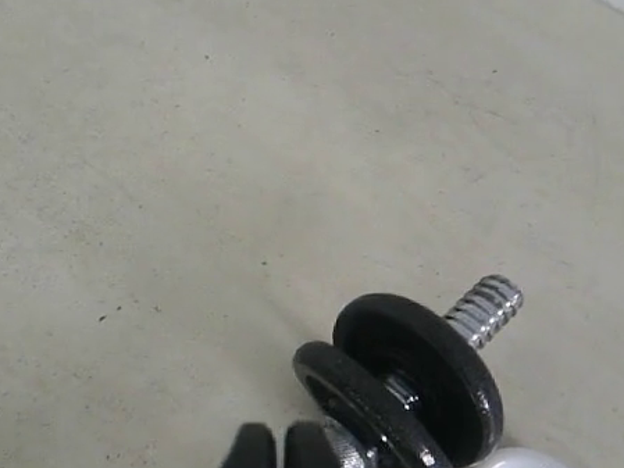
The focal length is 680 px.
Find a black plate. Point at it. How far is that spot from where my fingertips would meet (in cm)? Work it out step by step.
Where the fingertips would meet: at (285, 467), depth ≈ 12.0 cm
Black plate: at (385, 331), depth ≈ 30.8 cm
Ahead = object depth − fingertip depth = 30.8 − 12.0 = 18.8 cm
Right of the fingertips ≈ 4.4 cm
Down from the fingertips ≈ -1.1 cm
Distance = √(ahead² + right² + down²) = √(18.8² + 4.4² + (-1.1)²) = 19.3 cm
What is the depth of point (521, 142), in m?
0.451
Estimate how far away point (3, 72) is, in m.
0.451
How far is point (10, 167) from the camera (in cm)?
42.1
